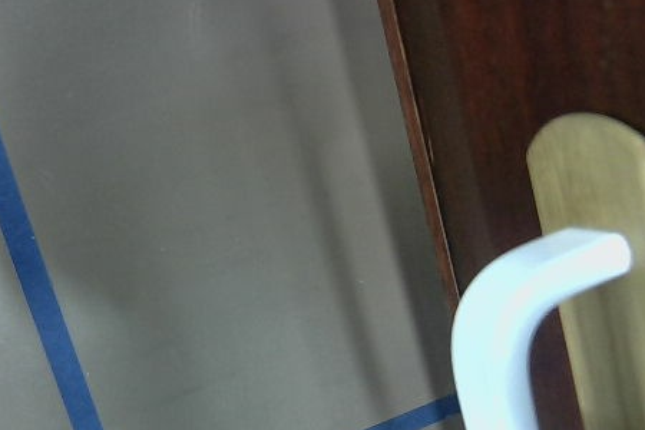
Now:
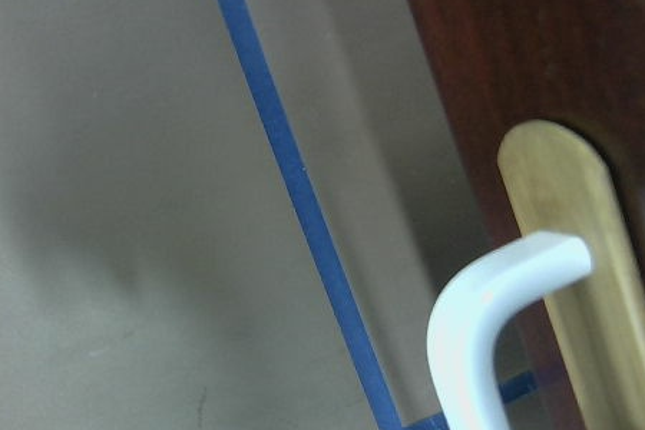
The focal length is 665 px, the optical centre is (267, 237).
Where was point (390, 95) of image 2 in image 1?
[139, 164]
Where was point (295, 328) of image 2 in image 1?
[14, 413]
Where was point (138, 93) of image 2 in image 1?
out of view
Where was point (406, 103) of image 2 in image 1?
[157, 174]
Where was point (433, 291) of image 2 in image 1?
[178, 377]
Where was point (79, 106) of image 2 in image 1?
out of view
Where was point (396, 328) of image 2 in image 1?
[133, 416]
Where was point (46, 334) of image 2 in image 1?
out of view
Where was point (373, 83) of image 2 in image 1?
[120, 150]
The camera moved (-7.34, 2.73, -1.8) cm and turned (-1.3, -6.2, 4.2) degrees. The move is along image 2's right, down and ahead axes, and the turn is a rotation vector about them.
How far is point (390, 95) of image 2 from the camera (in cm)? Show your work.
In image 1: (139, 164)
Lens distortion: small
With the camera's turn undone = (139, 164) rotated by (1.3, 6.2, -4.2) degrees = (207, 157)
Disparity in x = 207 - 390 = -183 px
Pixels from centre = 207 - 267 = -60 px
Depth = (focal length × move right - pixels from centre × move ahead) / disparity = (665 × (-7.34) - (-60) × (-1.8)) / (-183) = (-4881.1 - 108) / (-183) = -4989.1 / (-183) = 27.3 cm
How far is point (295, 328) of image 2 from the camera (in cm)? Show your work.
In image 1: (14, 413)
Lens distortion: small
With the camera's turn undone = (14, 413) rotated by (1.3, 6.2, -4.2) degrees = (107, 406)
Disparity in x = 107 - 295 = -188 px
Pixels from centre = 107 - 267 = -160 px
Depth = (focal length × move right - pixels from centre × move ahead) / disparity = (665 × (-7.34) - (-160) × (-1.8)) / (-188) = (-4881.1 - 288) / (-188) = -5169.1 / (-188) = 27.5 cm
